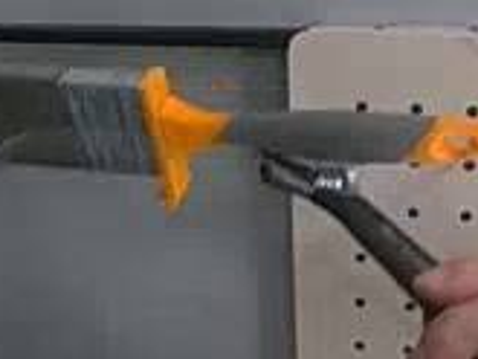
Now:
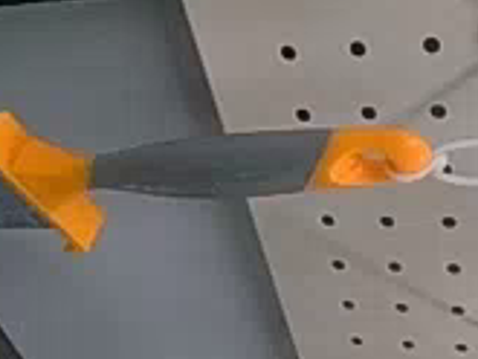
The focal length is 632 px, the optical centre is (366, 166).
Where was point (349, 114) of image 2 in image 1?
hidden
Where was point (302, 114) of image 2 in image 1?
hidden
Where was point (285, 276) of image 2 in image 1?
[308, 311]
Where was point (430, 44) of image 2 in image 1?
[471, 111]
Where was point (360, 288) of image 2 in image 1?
[374, 325]
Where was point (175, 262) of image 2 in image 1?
[192, 304]
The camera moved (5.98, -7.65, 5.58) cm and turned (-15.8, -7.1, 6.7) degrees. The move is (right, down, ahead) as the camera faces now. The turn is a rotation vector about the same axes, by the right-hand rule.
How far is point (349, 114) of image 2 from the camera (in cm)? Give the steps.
In image 1: hidden, so can't triangulate
Estimated depth: about 26.4 cm
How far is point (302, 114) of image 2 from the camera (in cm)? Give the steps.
In image 1: hidden, so can't triangulate
Estimated depth: about 26.9 cm
